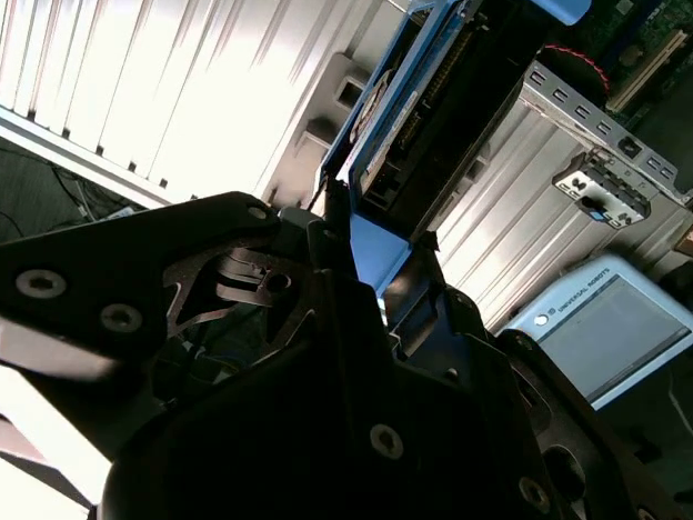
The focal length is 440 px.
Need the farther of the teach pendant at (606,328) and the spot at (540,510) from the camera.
the teach pendant at (606,328)
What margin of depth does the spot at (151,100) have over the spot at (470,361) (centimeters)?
38.9 cm
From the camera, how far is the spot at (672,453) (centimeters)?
202.7 cm
